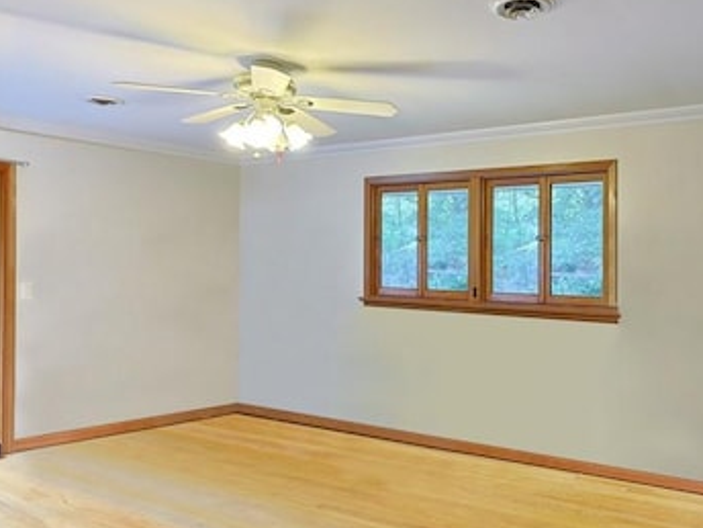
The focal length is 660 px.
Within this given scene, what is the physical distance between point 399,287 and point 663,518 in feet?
8.54

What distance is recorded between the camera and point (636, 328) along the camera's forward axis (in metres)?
3.98

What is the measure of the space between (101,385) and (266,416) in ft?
4.45

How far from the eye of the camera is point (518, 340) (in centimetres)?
454

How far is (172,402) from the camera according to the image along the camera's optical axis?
601cm

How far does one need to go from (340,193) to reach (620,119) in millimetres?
2452

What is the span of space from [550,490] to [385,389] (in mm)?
1717

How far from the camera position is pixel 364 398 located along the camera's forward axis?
5.45m

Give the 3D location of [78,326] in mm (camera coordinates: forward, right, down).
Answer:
(5489, -2017, 465)

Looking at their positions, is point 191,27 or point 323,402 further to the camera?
point 323,402

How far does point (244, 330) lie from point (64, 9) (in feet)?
13.1

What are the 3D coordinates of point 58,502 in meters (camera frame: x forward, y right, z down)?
(4.09, -1.59, 1.33)

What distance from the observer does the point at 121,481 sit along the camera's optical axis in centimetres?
442

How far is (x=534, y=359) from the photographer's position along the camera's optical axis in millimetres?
4451

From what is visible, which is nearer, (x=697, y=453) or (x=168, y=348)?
(x=697, y=453)

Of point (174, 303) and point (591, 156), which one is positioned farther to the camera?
point (174, 303)

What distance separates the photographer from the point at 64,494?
4230 mm

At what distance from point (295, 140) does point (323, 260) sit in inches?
95.5

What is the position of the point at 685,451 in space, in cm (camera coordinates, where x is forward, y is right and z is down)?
(378, 204, 115)

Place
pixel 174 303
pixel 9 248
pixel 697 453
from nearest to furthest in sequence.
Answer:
1. pixel 697 453
2. pixel 9 248
3. pixel 174 303

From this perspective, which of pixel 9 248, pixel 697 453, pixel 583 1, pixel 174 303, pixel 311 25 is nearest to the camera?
pixel 583 1

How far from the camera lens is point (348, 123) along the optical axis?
4.67 metres

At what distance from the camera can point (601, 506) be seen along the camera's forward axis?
141 inches
